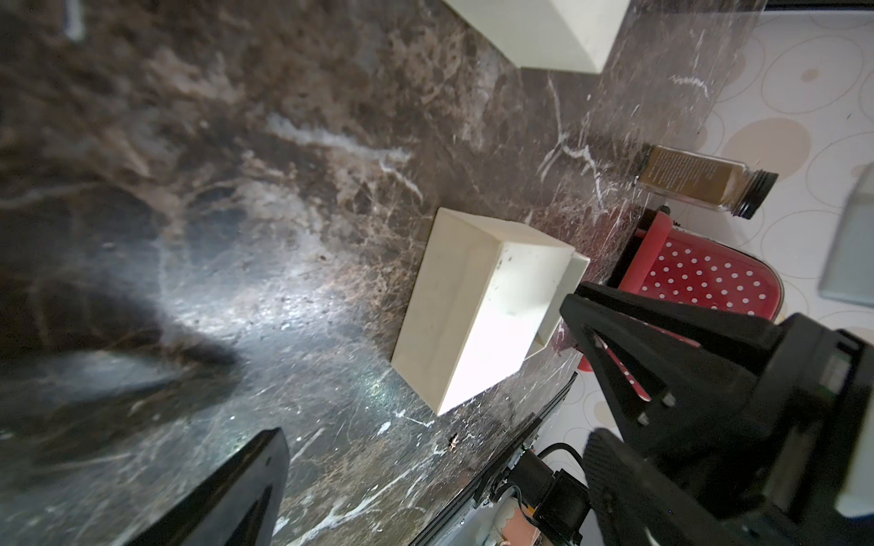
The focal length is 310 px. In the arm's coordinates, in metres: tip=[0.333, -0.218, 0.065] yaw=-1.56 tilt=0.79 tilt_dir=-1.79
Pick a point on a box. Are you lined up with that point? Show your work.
Box: pixel (474, 310)
Going straight down, the gripper lands at: (342, 346)
Error right in the picture ≈ 0.042 m
Error up in the picture ≈ 0.014 m
Picture right, in the arm's axes = (cos(yaw), sin(yaw)) = (cos(-1.56), sin(-1.56)) = (0.011, -1.000)
Picture up, in the arm's axes = (-sin(yaw), cos(yaw)) = (1.000, 0.011)
Move = error right · picture right + error up · picture up = 0.042 · (0.011, -1.000) + 0.014 · (1.000, 0.011) = (0.014, -0.042) m
Goal = tip + move = (0.333, -0.218) + (0.014, -0.042) = (0.347, -0.260) m
Length of the move = √(0.014² + (-0.042)²) = 0.044 m
Lined up (within 0.02 m)? 0.044 ≥ 0.02, so no
